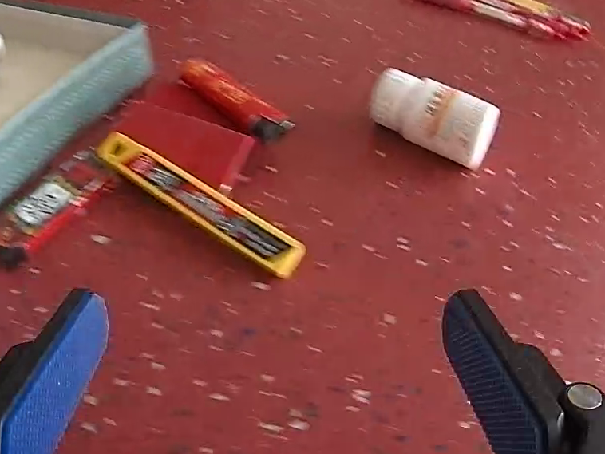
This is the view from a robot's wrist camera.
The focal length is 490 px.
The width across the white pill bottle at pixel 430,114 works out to thirty-one millimetres.
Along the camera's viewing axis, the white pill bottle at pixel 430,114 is two hundred twenty millimetres out.
